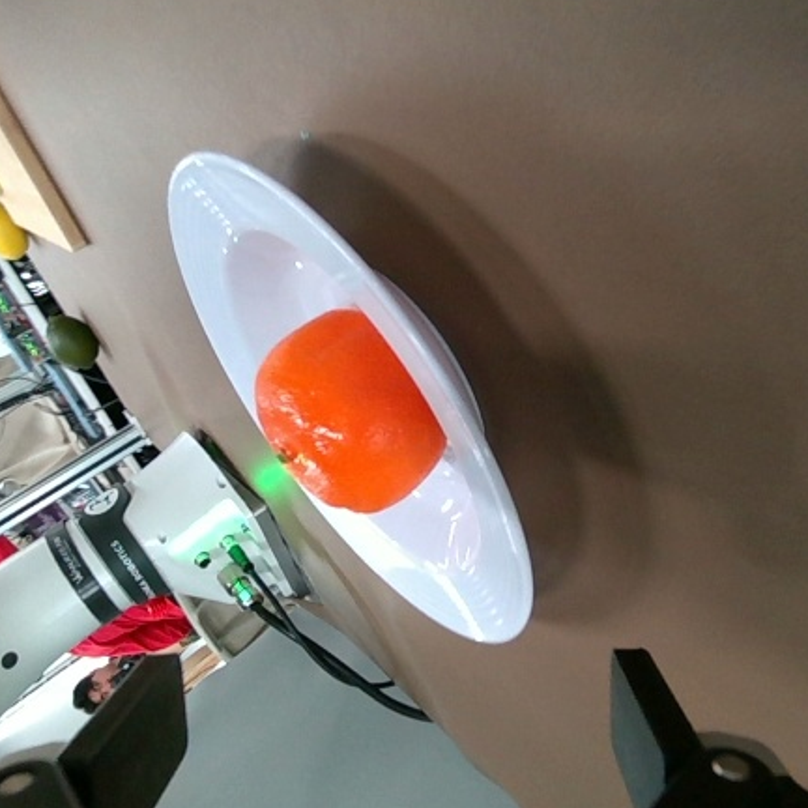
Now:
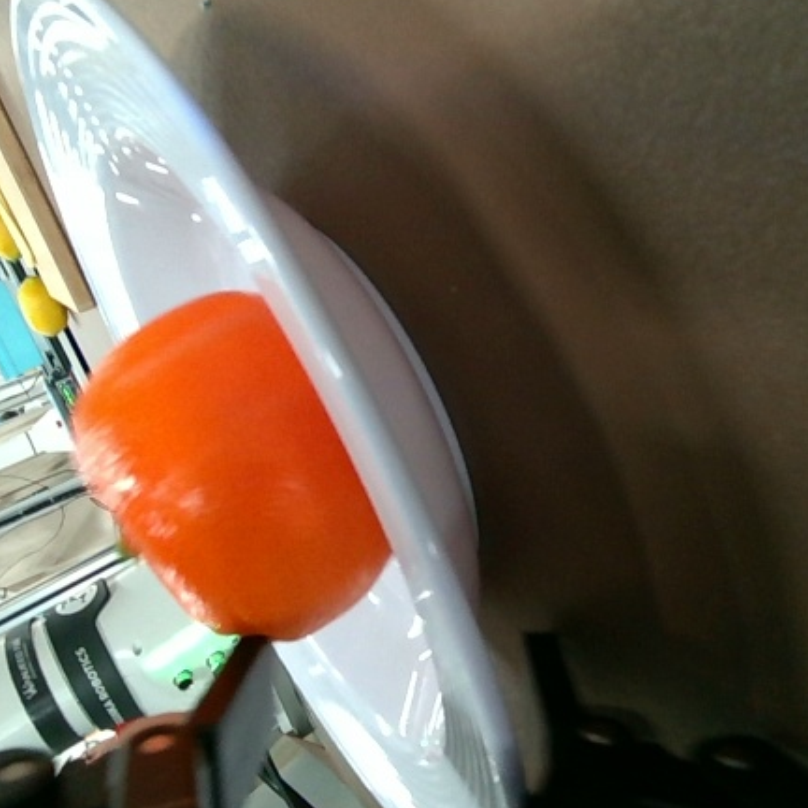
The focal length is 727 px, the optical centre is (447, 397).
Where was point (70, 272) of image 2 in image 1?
[62, 217]
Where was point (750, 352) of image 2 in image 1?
[621, 384]
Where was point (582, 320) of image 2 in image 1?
[550, 358]
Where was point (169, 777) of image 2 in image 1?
on the gripper
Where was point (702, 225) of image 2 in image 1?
[601, 336]
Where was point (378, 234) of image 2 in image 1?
[431, 291]
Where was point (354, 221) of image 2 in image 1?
[414, 280]
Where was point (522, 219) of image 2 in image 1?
[521, 310]
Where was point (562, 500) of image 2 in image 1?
[537, 433]
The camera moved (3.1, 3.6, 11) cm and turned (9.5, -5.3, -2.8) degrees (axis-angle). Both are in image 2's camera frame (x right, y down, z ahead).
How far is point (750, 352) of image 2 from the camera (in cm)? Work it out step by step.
Match in image 1: (621, 384)
Lens distortion: small
Corrected for the turn = (621, 384) rotated by (-9.5, 5.3, 2.8) degrees = (694, 517)
Disparity in y = 517 − 352 = 165 px
Pixels from centre = 517 − 397 = 120 px
Depth = (focal length × move down − pixels from centre × move ahead) / disparity = (727 × 3.6 − 120 × 11) / 165 = (2617.2 − 1320) / 165 = 1297.2 / 165 = 7.9 cm
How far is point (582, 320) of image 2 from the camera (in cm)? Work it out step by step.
Match in image 1: (550, 358)
Lens distortion: small
Corrected for the turn = (550, 358) rotated by (-9.5, 5.3, 2.8) degrees = (619, 486)
Disparity in y = 486 − 320 = 166 px
Pixels from centre = 486 − 397 = 89 px
Depth = (focal length × move down − pixels from centre × move ahead) / disparity = (727 × 3.6 − 89 × 11) / 166 = (2617.2 − 979) / 166 = 1638.2 / 166 = 9.9 cm
